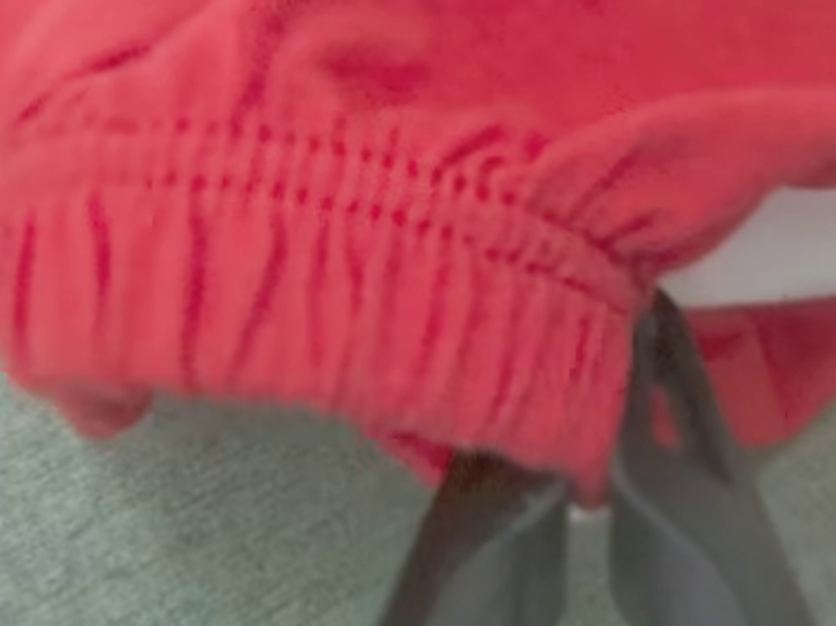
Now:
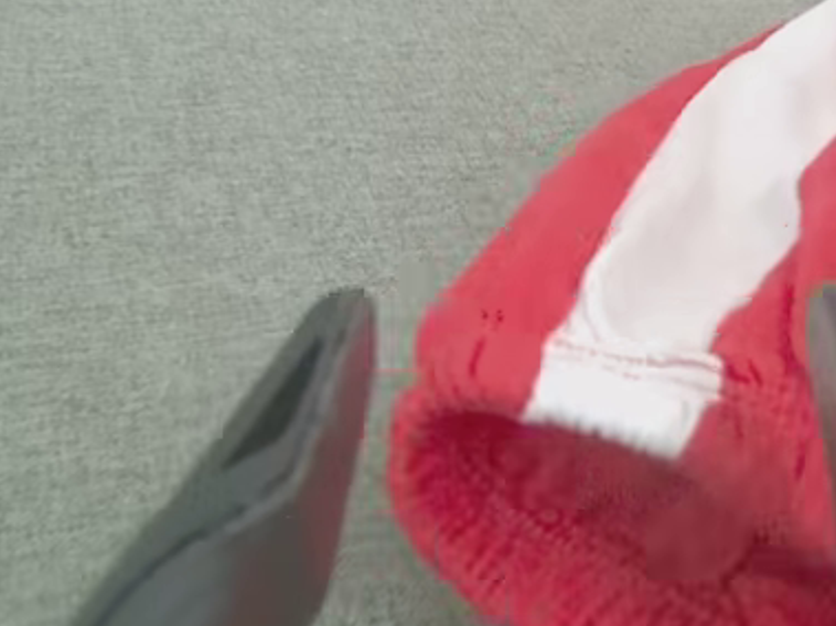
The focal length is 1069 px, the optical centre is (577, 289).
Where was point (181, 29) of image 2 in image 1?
out of view
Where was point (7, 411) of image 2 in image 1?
out of view
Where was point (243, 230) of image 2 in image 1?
out of view
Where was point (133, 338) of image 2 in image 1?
out of view
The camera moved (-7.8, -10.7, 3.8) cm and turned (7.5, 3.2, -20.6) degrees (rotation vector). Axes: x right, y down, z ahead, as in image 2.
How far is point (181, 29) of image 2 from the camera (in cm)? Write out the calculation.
Same point in image 1: out of view, so can't triangulate
Estimated depth ≈ 24.5 cm
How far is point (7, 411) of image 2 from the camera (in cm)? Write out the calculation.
Same point in image 1: out of view, so can't triangulate
Estimated depth ≈ 16.0 cm
